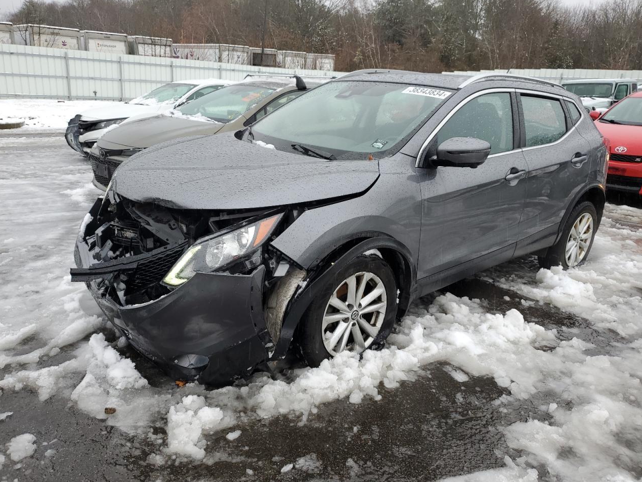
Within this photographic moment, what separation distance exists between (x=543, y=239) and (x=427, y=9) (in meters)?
46.7

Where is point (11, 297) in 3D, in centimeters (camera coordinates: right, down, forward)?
(-233, 42, 400)

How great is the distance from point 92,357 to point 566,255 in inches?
163

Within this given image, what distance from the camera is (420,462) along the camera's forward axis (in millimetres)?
2536

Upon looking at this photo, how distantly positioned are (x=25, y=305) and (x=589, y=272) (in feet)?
15.9

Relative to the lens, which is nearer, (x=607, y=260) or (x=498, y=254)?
(x=498, y=254)

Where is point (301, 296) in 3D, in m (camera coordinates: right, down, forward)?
(-0.10, 0.29, 2.75)

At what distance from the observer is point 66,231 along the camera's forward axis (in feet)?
18.5

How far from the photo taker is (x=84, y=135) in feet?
30.5

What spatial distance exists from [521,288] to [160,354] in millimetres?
3306

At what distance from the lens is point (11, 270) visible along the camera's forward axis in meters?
4.50

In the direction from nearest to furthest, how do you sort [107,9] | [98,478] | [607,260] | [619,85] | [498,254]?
[98,478]
[498,254]
[607,260]
[619,85]
[107,9]

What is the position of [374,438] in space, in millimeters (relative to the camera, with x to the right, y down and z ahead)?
(269, 990, 2669)

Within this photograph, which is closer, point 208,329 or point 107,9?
point 208,329

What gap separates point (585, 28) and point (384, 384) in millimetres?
50243

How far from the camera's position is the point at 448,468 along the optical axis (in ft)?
8.22

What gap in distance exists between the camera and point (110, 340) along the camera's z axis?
3427 millimetres

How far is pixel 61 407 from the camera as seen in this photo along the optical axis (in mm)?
2769

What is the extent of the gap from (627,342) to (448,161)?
197cm

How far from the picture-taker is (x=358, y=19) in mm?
47449

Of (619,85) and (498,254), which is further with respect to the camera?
(619,85)

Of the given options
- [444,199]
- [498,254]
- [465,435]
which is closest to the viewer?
[465,435]

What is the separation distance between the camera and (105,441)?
2.54 meters
